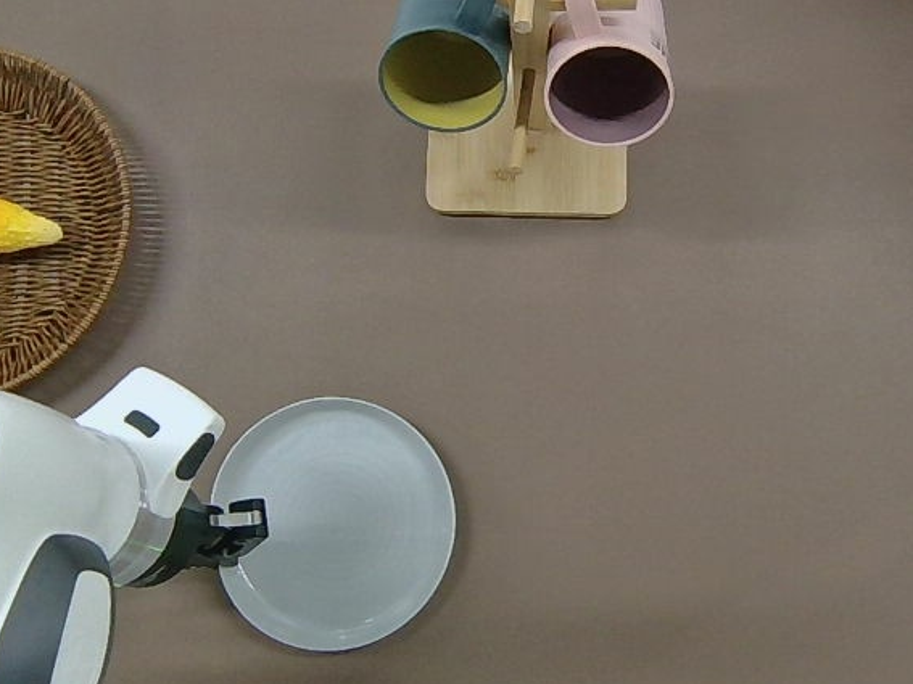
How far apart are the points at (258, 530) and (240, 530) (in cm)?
1.6
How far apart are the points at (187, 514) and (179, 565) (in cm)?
3.3
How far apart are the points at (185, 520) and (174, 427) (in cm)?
7.2
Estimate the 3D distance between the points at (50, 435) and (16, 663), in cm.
10.7
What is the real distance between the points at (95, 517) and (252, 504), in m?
0.179
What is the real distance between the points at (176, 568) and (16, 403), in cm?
20.0
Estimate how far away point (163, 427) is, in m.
0.651
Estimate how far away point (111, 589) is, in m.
0.568
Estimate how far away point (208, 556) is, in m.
0.754
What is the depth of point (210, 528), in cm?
72.3
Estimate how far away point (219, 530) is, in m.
0.731
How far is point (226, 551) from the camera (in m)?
0.797
